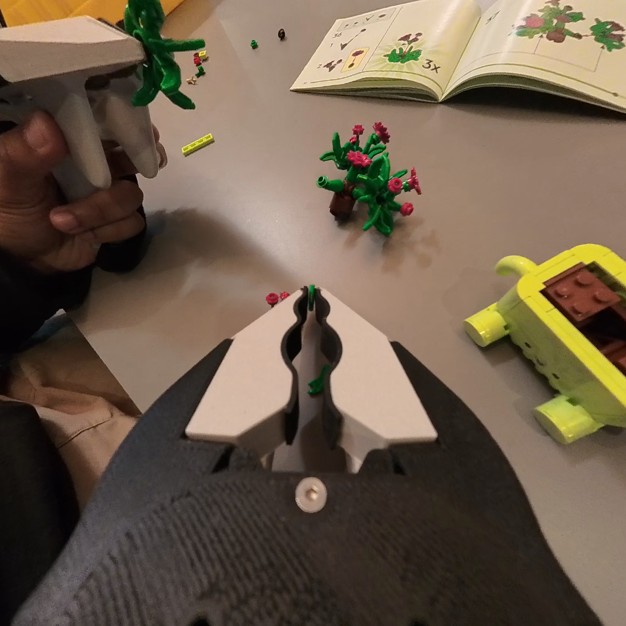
### Which of the grey worktop seen at x=257, y=189 or the spot at x=365, y=324 is the shorter distance from the camera? Return JSON.
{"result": "spot at x=365, y=324"}

### Need the farther of the spot at x=607, y=228 and the spot at x=238, y=138 from the camera. Return JSON.
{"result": "spot at x=238, y=138"}

### the depth at the lime-yellow model seen at x=555, y=342 (m)? Return JSON.
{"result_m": 0.100}

### What is the direct line distance between the lime-yellow model seen at x=555, y=342 and the grey worktop seen at x=257, y=189 (m)? Return JSON.
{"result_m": 0.211}

### how far away is the spot at x=133, y=452 from the camera in this shot
Report lengths in m. Return JSON.
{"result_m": 0.060}

### If I'm looking through this camera, how far away is the spot at x=348, y=286 (m)? Return JSON.
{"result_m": 0.168}

### Which is closer: the spot at x=452, y=150, the spot at x=407, y=304? Return JSON.
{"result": "spot at x=407, y=304"}

